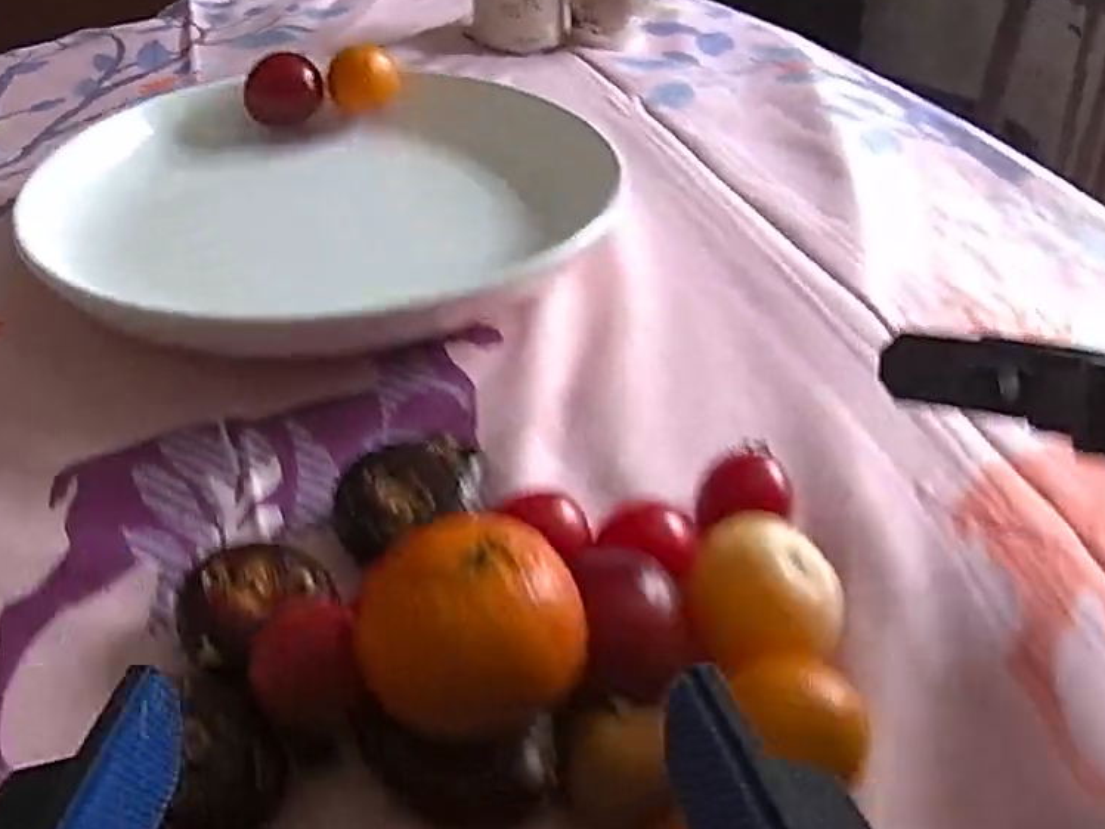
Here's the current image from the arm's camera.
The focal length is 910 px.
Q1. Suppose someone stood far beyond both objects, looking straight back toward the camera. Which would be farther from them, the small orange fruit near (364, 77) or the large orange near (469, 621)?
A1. The large orange.

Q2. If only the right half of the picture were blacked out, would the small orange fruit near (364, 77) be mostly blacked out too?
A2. No.

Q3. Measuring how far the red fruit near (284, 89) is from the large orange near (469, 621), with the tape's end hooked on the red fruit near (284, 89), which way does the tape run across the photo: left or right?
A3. Right.

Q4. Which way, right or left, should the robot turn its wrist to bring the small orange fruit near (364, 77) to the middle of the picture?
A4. Left.

